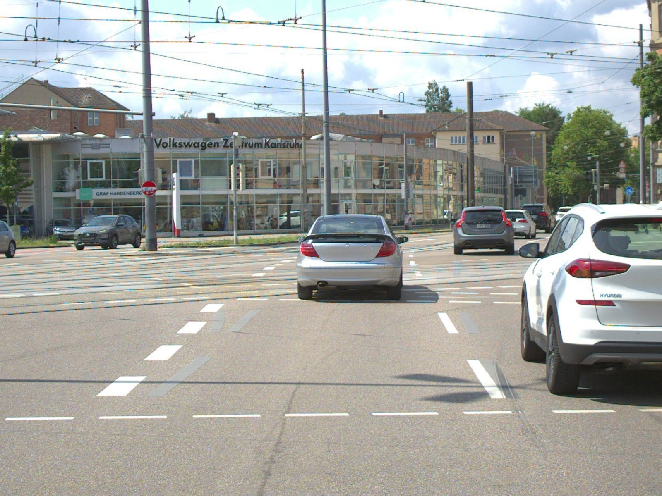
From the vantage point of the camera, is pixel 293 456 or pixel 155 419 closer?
pixel 293 456

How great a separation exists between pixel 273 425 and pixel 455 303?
12.4 meters

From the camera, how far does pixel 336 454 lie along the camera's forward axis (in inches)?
361

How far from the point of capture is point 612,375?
11.7 metres

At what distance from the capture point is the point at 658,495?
7.86 m

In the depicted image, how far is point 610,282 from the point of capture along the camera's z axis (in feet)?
36.3

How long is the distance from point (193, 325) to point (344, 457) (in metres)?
9.73

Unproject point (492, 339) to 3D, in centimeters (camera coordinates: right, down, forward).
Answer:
(194, 110, 1707)

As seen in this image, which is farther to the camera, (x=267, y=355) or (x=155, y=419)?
(x=267, y=355)

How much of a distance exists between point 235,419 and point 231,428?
55 centimetres

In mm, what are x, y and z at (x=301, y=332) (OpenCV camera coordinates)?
(-368, 1062, 17935)

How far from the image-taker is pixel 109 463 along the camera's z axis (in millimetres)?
8702

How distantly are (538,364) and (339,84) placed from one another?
62.4 metres

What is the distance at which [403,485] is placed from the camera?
8111mm

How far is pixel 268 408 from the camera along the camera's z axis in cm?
1132

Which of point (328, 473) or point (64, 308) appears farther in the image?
point (64, 308)

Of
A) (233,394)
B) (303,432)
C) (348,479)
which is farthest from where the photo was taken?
(233,394)

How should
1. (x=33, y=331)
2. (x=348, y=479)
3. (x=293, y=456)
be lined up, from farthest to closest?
(x=33, y=331), (x=293, y=456), (x=348, y=479)

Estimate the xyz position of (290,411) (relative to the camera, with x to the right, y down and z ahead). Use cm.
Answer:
(-32, 127, 1109)

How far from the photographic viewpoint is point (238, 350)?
15.8 m

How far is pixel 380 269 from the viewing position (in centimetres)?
2205

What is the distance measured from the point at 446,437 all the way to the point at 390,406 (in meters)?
1.68

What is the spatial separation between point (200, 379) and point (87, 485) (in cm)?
524
